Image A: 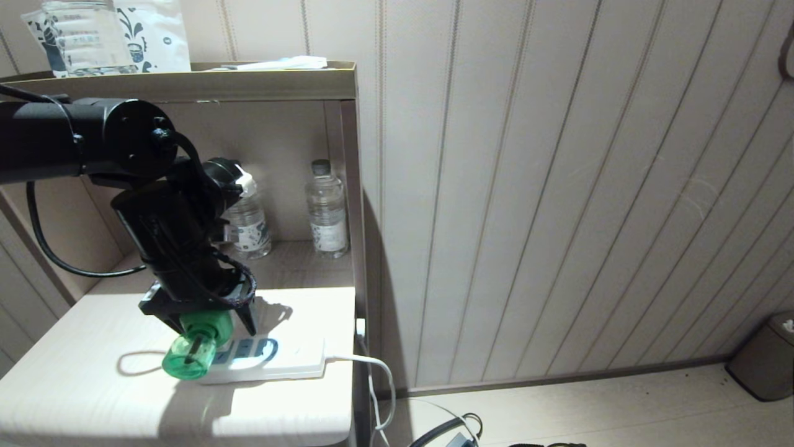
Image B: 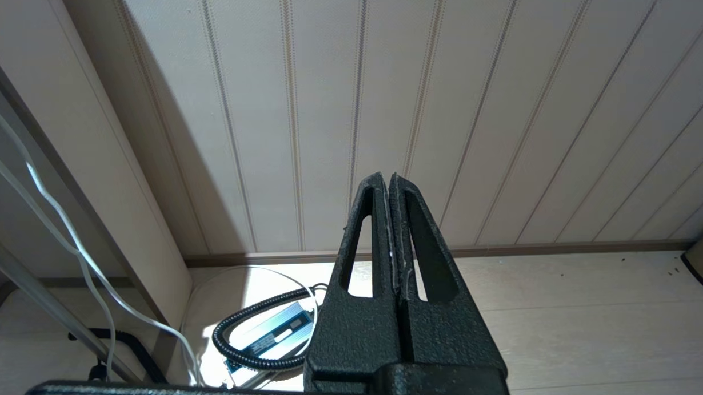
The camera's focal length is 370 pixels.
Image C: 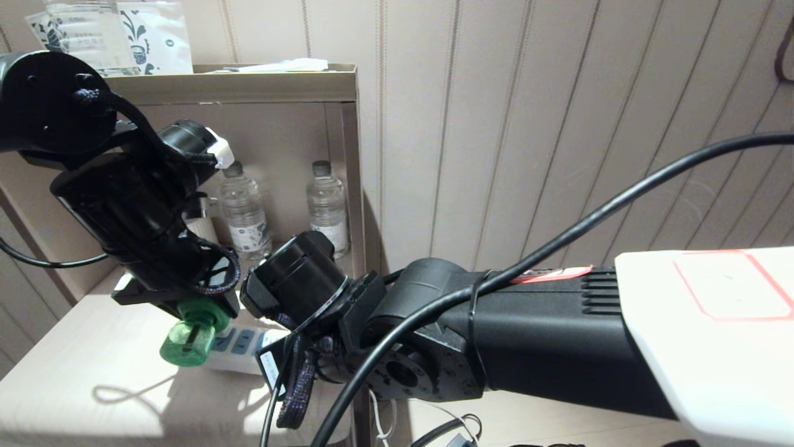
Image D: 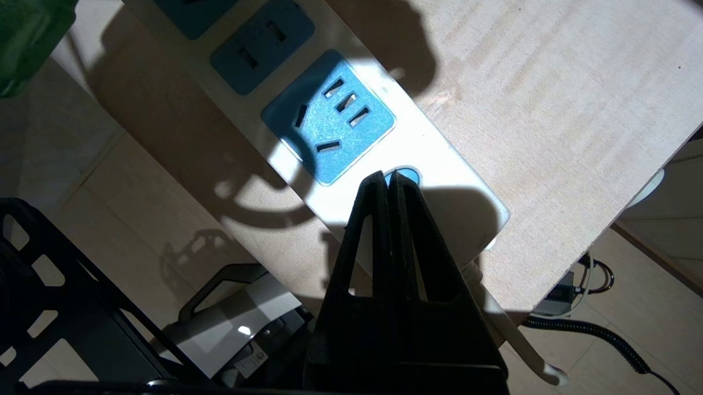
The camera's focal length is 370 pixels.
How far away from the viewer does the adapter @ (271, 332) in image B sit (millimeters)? around 792 mm
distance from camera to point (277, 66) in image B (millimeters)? around 599 mm
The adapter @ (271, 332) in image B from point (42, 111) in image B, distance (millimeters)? around 564 mm
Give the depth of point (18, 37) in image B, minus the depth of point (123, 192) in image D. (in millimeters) -621 mm
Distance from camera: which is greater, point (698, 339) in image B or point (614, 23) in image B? point (698, 339) in image B
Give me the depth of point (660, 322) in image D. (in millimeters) around 797 mm
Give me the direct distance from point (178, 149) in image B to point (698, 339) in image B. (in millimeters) around 1119 mm
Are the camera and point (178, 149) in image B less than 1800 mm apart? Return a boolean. true
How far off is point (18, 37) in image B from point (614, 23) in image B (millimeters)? around 763 mm
